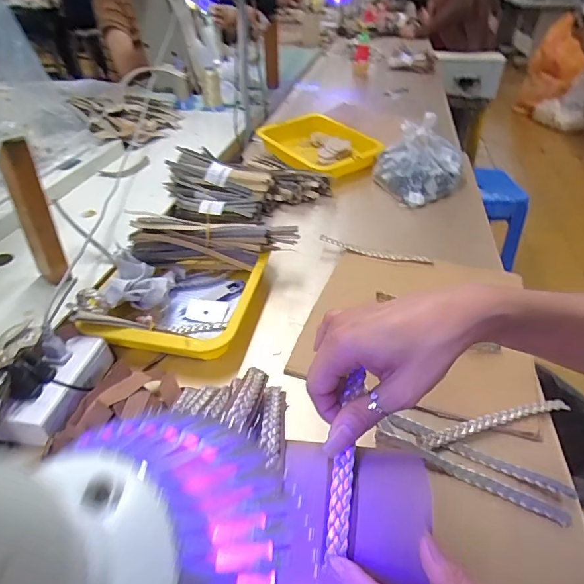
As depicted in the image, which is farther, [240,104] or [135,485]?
[240,104]

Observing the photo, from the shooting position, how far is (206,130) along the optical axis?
106.6 centimetres

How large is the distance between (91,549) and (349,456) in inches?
8.39

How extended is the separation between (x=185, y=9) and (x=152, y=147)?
1.926ft

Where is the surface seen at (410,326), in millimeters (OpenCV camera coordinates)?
(72, 21, 257)

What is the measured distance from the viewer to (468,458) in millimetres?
395

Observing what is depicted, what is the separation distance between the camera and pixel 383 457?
0.912 ft

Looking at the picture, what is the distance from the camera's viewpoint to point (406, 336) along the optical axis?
0.834ft

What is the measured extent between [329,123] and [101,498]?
3.261 feet

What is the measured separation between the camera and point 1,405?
1.278 feet

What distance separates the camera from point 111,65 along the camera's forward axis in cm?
154.5

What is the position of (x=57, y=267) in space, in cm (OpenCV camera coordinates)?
(-30.2, -3.2, 53.5)

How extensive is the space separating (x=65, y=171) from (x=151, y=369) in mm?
521

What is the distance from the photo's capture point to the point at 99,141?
885 millimetres

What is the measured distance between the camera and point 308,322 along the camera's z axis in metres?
0.531

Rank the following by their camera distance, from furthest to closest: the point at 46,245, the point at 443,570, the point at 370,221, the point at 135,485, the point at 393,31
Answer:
the point at 393,31, the point at 370,221, the point at 46,245, the point at 443,570, the point at 135,485

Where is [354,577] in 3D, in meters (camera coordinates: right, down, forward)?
(0.035, 0.160, 0.232)

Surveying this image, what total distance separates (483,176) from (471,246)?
2.938 feet

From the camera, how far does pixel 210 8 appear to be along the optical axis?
1490 mm

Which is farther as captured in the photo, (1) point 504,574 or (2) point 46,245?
(2) point 46,245

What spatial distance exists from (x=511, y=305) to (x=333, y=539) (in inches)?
7.08

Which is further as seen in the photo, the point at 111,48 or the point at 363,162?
the point at 111,48

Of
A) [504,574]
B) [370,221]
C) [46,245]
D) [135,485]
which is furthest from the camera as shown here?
[370,221]
